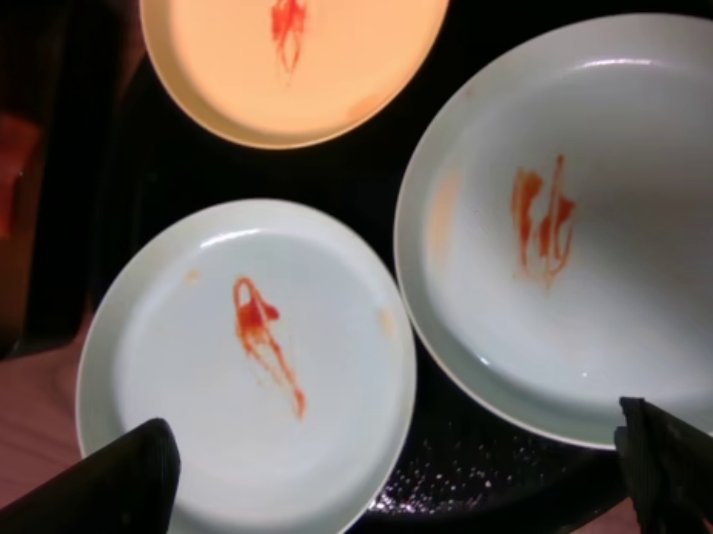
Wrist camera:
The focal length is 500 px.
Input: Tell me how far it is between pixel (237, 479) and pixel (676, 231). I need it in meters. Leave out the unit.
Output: 0.238
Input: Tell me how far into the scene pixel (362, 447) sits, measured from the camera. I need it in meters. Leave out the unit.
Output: 0.239
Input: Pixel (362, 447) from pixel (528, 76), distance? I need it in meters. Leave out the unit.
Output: 0.193
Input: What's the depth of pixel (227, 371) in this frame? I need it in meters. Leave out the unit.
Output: 0.271
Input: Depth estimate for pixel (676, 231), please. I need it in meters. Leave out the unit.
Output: 0.203
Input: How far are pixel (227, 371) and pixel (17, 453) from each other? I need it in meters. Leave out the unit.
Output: 0.182
